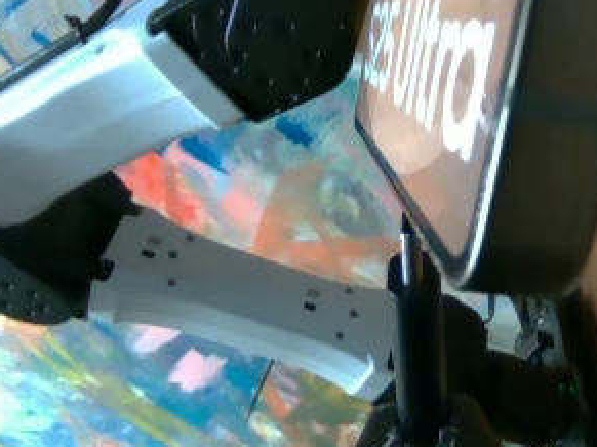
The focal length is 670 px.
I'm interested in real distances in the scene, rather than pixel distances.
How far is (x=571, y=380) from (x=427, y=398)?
438 mm

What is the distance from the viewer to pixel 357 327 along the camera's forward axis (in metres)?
0.447

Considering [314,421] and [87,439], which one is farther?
[87,439]

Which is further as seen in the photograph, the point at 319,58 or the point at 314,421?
the point at 314,421

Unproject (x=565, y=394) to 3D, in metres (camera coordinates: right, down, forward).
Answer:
(0.195, 0.126, 0.465)

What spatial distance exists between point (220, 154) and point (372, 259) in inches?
12.33

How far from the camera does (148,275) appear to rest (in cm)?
42.6

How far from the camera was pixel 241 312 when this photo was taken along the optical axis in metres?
0.434

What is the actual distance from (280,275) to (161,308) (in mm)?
78

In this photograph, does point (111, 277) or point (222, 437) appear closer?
point (111, 277)

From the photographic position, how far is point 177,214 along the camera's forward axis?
1160mm

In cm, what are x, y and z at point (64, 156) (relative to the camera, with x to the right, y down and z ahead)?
(-10.4, -3.0, 32.3)

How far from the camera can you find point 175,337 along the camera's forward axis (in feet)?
4.589

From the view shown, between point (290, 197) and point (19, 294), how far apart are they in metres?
0.717

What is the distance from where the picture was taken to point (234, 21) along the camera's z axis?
0.234m

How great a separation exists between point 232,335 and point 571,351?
0.259 m

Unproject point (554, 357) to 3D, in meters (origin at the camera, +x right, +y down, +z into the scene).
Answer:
(0.203, 0.107, 0.503)

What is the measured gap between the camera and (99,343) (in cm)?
144.0

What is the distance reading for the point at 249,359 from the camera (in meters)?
1.408

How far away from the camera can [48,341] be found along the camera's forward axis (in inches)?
57.31

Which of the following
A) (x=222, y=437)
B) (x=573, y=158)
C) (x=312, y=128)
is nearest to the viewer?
(x=573, y=158)

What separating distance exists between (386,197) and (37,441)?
3.610ft

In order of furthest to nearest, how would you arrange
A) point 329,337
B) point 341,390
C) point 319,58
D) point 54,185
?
1. point 341,390
2. point 329,337
3. point 54,185
4. point 319,58
